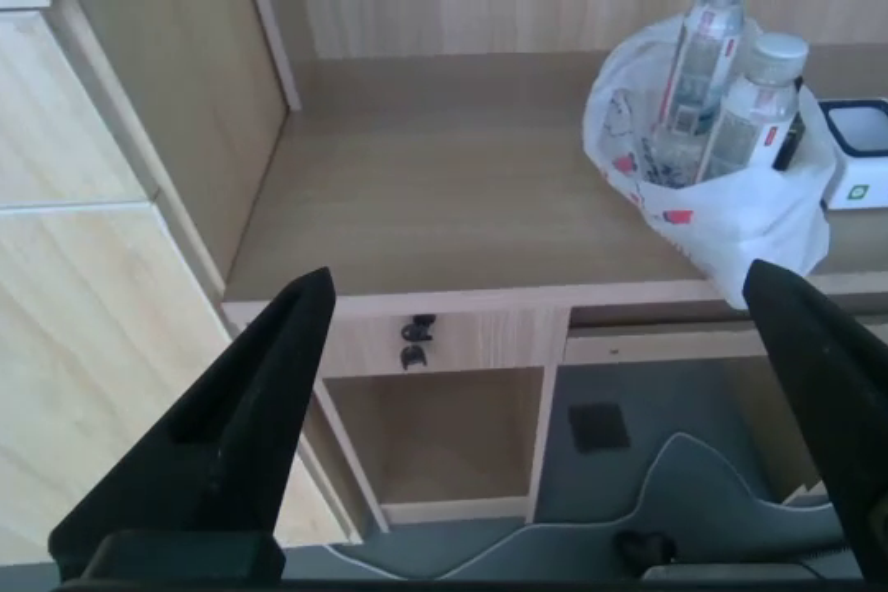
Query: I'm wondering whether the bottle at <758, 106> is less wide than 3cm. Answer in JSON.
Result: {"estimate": false}
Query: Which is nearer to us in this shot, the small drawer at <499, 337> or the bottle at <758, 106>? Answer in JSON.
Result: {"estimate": "bottle"}
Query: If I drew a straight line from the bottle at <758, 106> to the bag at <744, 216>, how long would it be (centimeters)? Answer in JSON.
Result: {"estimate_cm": 7.5}
